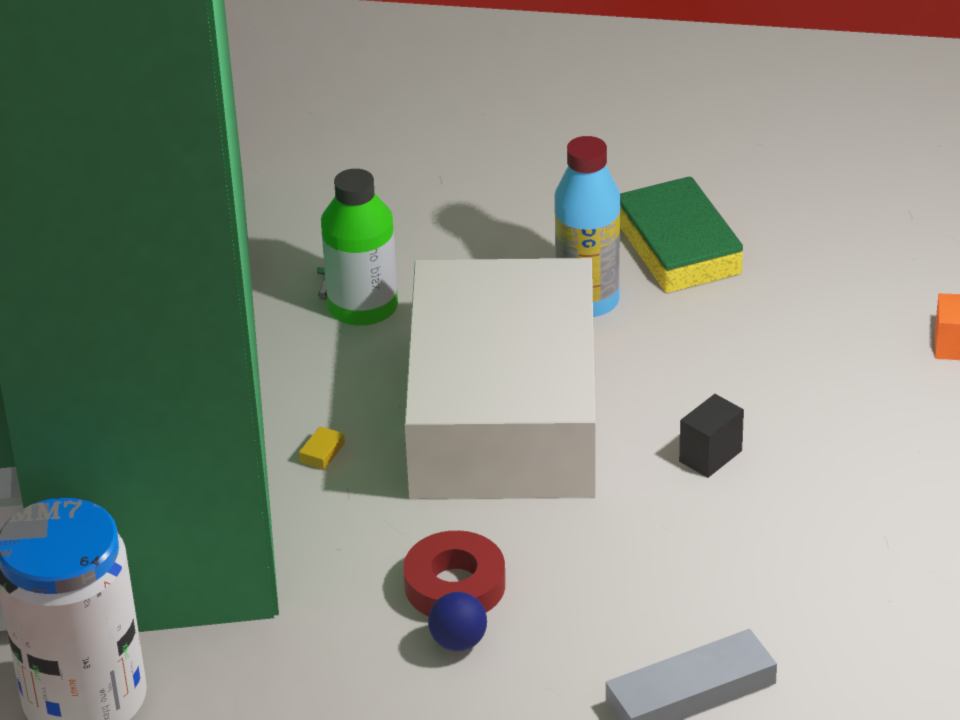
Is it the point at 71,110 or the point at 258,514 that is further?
the point at 258,514

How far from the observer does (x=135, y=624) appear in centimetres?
176.9

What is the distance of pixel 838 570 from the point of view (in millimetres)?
1886

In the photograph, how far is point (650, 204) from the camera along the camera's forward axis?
216.9cm

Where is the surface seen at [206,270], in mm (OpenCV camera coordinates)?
(-167, -55, 1671)

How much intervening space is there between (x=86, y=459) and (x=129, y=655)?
0.130 metres

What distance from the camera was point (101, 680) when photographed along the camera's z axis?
1752 millimetres

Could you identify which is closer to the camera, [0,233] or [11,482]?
[0,233]

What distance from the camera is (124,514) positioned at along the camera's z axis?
1.790 meters

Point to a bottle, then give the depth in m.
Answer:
(359, 251), 2.062 m

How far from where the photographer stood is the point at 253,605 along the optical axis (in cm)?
185.7

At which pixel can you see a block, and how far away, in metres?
(711, 435), 1.938 metres

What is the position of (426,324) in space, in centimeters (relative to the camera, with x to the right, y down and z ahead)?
(-3.9, -2.6, 199.2)

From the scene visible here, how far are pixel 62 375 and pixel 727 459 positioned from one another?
0.516 meters

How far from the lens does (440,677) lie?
1.819m

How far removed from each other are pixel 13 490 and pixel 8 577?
0.262 m

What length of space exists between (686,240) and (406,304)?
22.4 cm

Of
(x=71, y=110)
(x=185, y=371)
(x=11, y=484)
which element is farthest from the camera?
(x=11, y=484)

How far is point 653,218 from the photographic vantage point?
2.155m
